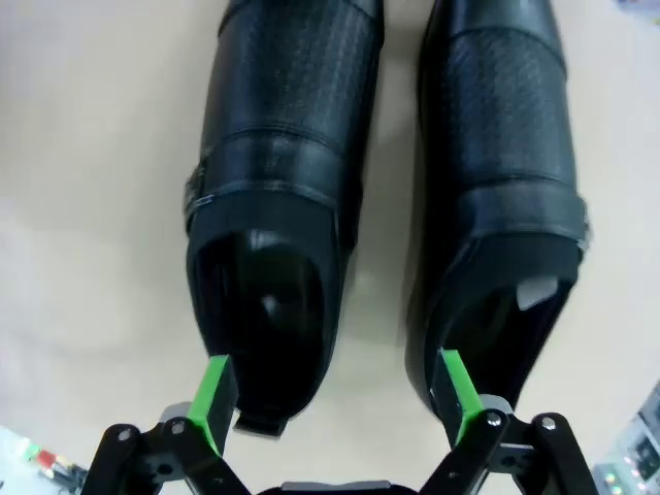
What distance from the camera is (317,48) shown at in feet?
0.454

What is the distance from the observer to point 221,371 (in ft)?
0.388

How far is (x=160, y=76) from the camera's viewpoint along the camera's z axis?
0.630ft

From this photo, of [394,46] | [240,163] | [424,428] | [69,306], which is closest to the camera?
[240,163]

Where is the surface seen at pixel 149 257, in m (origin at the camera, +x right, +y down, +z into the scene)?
(-0.125, 0.002, 0.241)

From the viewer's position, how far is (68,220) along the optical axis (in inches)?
9.13

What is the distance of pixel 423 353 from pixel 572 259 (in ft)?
0.261

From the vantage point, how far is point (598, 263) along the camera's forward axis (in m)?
0.231

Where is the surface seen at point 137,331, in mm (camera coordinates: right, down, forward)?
(-152, 61, 269)

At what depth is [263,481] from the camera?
1.132 ft

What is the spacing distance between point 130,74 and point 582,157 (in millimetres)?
293

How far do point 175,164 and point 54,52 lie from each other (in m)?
0.131

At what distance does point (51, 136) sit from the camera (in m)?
0.206

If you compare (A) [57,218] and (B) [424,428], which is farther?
(B) [424,428]

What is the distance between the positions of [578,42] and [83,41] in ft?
1.044

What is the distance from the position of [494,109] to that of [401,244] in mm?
108

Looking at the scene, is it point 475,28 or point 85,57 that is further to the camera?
point 85,57

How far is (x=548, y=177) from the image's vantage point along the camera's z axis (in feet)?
0.447

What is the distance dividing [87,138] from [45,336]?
205 millimetres

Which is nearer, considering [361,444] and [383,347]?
[383,347]

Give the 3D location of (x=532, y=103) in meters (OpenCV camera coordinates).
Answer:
(0.090, -0.067, 0.140)

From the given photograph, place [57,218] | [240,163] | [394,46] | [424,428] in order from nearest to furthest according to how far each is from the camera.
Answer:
[240,163] → [394,46] → [57,218] → [424,428]

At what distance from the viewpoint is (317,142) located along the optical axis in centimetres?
13.7
